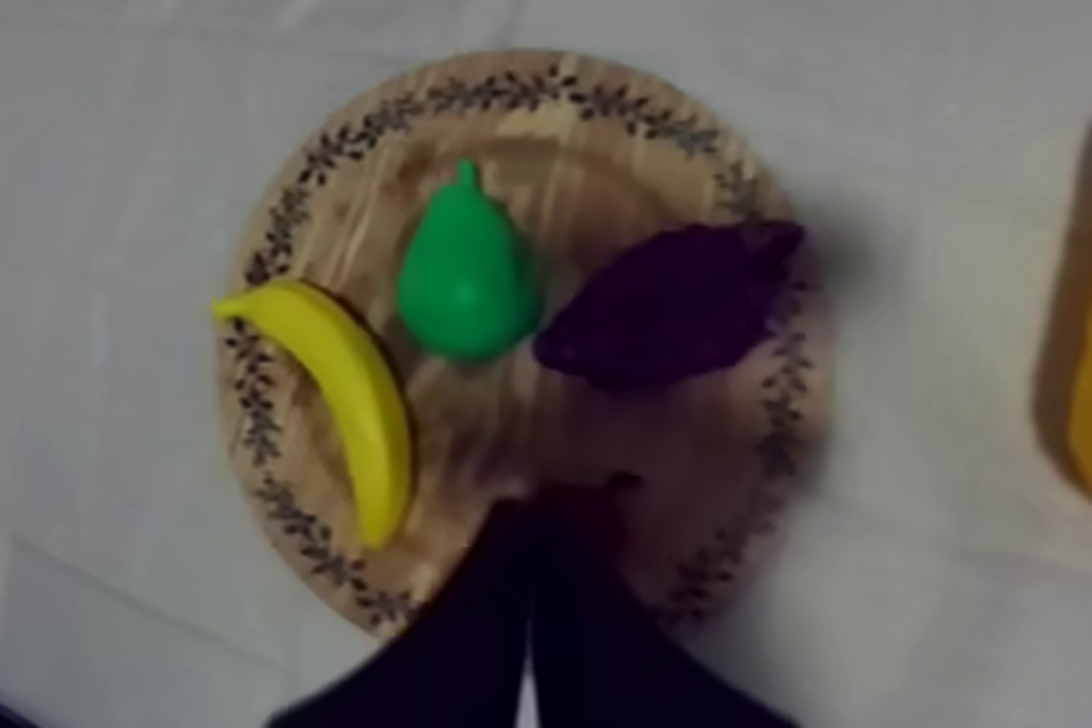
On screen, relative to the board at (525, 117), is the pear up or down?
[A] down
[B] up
[A]
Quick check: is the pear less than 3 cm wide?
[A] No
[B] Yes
[A]
